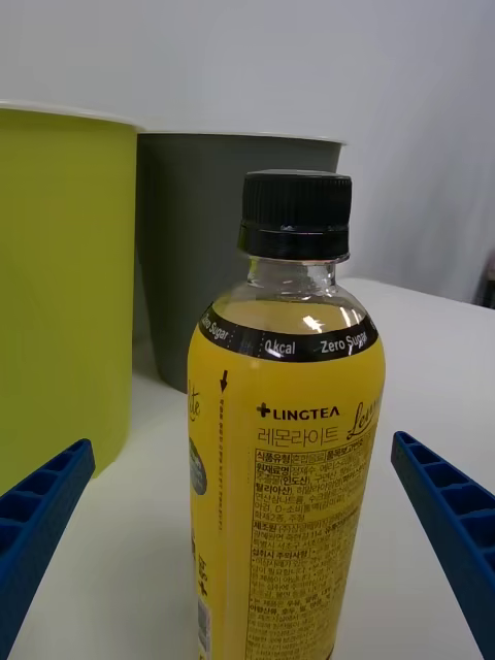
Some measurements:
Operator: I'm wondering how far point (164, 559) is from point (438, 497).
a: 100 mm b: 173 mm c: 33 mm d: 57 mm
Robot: b
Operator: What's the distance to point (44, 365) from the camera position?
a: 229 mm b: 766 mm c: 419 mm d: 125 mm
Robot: a
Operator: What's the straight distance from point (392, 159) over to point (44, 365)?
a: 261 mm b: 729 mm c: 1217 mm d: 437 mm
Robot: b
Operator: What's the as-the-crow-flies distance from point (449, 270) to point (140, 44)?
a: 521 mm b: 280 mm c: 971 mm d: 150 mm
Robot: c
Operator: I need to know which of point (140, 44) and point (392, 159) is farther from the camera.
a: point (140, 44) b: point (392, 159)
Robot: b
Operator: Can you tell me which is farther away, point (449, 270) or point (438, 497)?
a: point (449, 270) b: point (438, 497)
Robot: a
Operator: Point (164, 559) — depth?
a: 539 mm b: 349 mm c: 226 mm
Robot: c
